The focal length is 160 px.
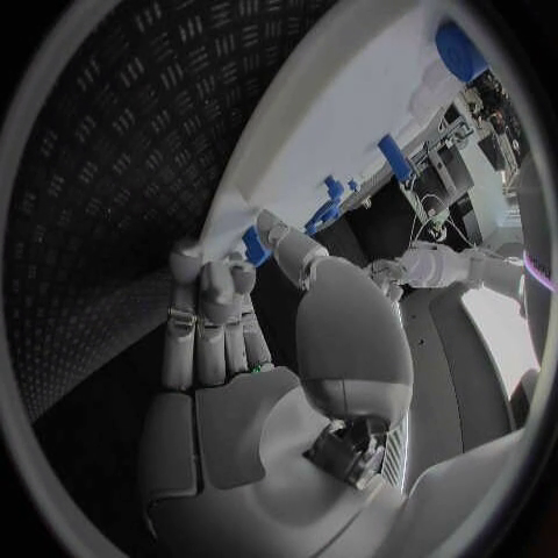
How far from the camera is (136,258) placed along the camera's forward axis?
0.07 meters

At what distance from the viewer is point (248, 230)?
127 mm

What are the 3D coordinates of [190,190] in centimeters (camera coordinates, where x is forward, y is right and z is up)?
(6.4, -4.1, 3.5)

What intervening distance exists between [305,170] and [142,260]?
10.2 centimetres

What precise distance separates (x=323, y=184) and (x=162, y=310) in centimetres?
19.5

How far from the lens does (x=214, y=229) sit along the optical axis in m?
0.10

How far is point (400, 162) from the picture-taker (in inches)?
3.84

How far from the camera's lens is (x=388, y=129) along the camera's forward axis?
0.291ft

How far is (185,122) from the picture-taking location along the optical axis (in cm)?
3.8

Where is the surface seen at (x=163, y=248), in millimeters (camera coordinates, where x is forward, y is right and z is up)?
(81, -68, 15)

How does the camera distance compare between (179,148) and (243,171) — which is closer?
(179,148)

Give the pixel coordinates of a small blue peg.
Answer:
(256,244)

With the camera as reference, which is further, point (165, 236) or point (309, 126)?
point (165, 236)

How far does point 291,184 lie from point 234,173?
0.03 meters

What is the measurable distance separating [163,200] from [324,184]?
0.372ft

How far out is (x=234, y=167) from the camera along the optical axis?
0.07m

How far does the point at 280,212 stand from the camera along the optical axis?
0.453ft

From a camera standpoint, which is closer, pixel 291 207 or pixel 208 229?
pixel 208 229
